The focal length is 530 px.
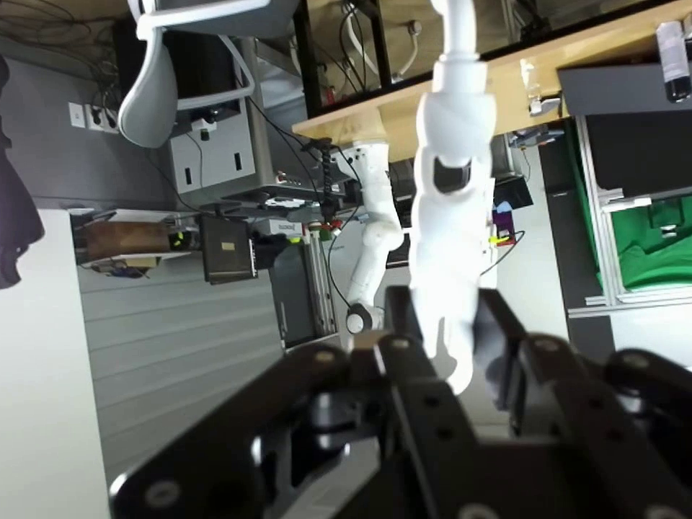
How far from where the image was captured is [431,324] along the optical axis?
158 mm

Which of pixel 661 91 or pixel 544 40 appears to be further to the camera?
pixel 661 91

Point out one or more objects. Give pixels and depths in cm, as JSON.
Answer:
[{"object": "brush", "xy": [450, 231], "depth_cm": 15.5}]

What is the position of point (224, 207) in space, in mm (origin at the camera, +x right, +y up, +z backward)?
(-640, 272, -2792)

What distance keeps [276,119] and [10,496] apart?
2.214 metres

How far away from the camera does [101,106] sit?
263.4 cm

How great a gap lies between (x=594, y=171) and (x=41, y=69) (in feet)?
8.296

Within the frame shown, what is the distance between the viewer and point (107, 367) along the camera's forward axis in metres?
2.800

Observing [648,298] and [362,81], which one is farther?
[648,298]

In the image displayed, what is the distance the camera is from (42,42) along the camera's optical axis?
2.368 metres

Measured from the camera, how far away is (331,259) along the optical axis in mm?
4476

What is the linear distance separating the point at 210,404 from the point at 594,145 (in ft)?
8.652

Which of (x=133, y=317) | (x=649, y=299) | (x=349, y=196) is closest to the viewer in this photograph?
(x=349, y=196)

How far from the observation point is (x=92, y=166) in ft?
8.336

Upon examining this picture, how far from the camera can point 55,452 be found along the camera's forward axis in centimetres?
223.6

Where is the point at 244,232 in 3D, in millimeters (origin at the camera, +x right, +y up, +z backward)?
(-573, 152, -2976)

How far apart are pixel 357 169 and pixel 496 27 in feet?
5.112

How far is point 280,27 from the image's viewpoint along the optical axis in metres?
1.515
